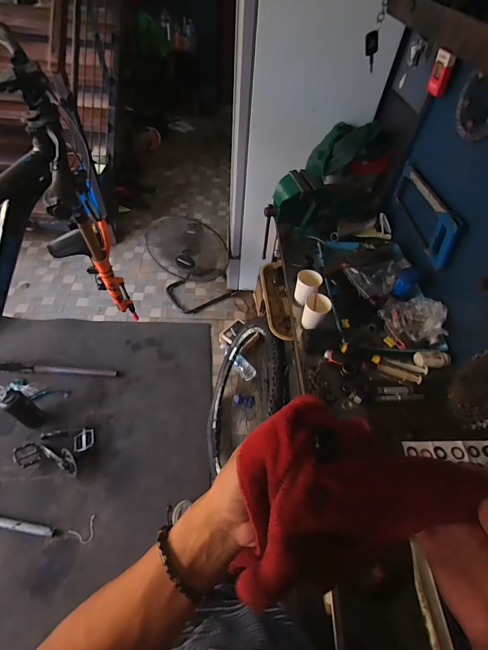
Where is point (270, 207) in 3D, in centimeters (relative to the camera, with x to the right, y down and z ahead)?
(9.0, -40.6, 108.8)

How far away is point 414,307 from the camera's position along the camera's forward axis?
34.99 inches

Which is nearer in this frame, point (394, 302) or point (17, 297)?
point (394, 302)

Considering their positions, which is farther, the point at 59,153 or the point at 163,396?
the point at 163,396

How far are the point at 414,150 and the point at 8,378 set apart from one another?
2058mm

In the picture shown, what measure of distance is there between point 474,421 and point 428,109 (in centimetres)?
87.7

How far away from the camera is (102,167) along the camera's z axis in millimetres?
2126

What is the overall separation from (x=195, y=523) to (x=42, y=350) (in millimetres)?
1906

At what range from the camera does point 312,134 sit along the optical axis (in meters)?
1.335

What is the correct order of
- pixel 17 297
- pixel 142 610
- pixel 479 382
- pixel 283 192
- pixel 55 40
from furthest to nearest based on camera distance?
pixel 17 297
pixel 55 40
pixel 283 192
pixel 479 382
pixel 142 610

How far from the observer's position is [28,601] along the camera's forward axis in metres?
1.166

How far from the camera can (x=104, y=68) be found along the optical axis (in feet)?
6.850

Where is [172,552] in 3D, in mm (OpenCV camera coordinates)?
(-67, 212, 293)

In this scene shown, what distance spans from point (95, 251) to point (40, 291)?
1315 millimetres

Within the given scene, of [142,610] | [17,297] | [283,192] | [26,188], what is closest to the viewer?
[142,610]

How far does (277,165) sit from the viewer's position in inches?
57.00

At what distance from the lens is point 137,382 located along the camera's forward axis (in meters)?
1.645

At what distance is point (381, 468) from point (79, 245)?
3.728ft

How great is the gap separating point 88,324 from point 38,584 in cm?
127.1

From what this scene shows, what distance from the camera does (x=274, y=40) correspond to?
1.111m

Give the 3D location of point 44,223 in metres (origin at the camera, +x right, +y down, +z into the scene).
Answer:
(-1.538, -0.783, 2.428)

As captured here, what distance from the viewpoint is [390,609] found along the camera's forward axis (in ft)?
1.713
